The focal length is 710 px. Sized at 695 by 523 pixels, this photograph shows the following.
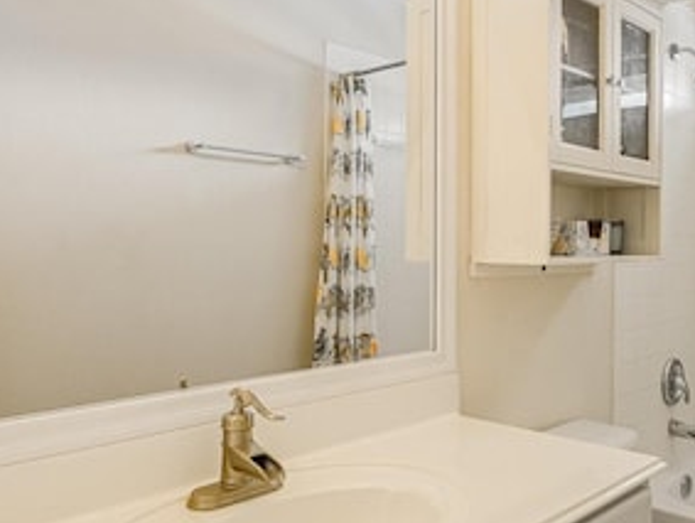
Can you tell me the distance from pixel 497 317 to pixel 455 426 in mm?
356

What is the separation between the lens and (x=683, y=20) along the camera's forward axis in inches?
102

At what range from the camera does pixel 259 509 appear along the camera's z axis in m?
1.17

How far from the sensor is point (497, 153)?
5.47ft

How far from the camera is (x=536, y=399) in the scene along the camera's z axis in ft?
6.33

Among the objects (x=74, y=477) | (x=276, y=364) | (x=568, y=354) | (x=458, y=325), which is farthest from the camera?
(x=568, y=354)

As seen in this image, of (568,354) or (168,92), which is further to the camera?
(568,354)

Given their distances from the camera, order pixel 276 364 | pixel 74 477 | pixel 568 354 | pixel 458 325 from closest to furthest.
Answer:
pixel 74 477 < pixel 276 364 < pixel 458 325 < pixel 568 354

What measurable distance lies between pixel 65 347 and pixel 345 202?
22.9 inches

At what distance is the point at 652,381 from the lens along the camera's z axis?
7.93 feet

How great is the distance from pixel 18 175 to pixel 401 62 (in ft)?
2.67

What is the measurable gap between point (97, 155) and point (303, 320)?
476 mm

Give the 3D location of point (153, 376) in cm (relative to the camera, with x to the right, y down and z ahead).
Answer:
(-30, 19, 125)

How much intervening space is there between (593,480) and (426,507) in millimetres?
288

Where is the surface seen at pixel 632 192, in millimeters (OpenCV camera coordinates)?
(858, -206, 2009)

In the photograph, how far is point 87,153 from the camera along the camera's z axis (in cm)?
120

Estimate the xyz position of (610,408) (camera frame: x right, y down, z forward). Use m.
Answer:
(0.87, 0.49, 2.22)

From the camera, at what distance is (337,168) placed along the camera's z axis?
1.49 m

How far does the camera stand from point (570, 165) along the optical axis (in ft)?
5.37

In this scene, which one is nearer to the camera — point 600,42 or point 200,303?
point 200,303

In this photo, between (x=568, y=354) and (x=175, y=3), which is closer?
(x=175, y=3)

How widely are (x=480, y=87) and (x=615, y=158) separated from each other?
0.41 m

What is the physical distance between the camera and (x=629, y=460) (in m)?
1.25
